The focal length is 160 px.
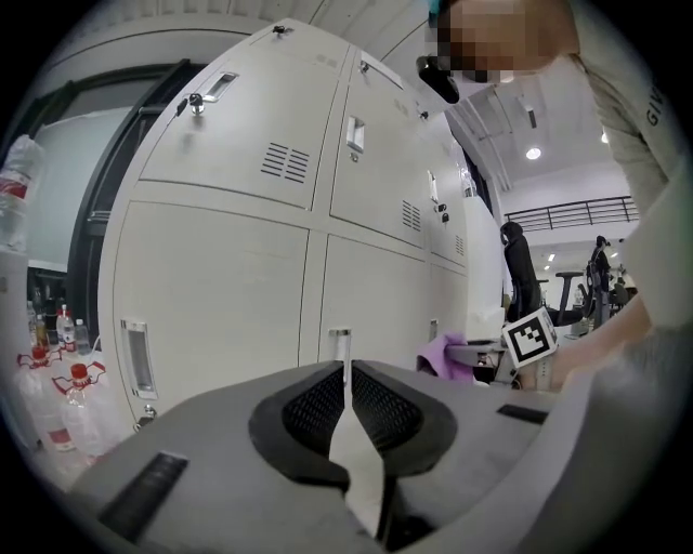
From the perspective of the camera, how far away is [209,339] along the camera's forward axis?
0.158 m

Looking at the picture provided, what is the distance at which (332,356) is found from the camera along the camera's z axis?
0.803 ft

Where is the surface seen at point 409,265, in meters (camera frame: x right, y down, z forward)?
(0.139, -0.024, 0.350)

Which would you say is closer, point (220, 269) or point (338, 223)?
point (220, 269)

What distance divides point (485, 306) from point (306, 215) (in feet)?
2.328

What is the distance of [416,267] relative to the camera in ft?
1.188

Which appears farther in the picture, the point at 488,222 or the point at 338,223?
the point at 488,222

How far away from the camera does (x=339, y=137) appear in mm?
266

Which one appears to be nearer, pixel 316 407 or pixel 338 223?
pixel 316 407

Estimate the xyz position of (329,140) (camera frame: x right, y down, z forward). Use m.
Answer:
(-0.033, -0.257, 0.254)

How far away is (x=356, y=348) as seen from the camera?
0.881 ft

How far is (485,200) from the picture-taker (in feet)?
12.329

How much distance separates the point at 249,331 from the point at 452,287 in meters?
0.537

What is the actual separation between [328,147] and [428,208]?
30.8 cm

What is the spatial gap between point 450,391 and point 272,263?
0.718 ft

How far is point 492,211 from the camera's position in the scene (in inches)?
156.81

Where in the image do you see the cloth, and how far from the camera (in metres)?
(443,356), 0.270 metres

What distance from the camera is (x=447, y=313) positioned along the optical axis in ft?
1.465
